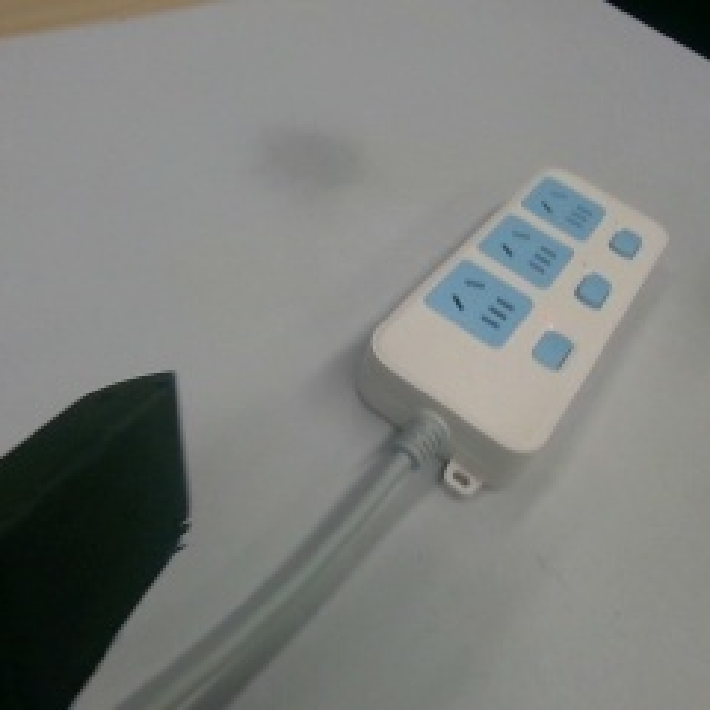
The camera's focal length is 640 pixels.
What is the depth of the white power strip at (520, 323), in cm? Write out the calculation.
Real size: about 7.3 cm
Edges: (451, 255), (581, 384)
Size in pixels = sqrt((581 - 451)^2 + (384 - 255)^2) = 183 px
Distance = focal length * real size / size in pixels = 640 * 7.3 / 183 = 25.5 cm
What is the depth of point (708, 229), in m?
0.370
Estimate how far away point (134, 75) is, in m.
0.334
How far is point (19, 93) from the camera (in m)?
0.305
